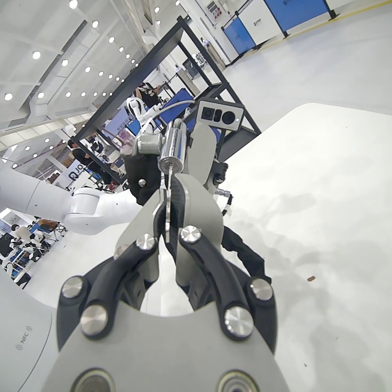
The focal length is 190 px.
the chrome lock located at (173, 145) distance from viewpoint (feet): 0.5
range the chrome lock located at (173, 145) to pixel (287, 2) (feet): 17.5
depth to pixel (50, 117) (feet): 17.3
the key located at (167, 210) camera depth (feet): 0.4
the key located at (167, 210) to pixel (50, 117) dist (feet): 23.9
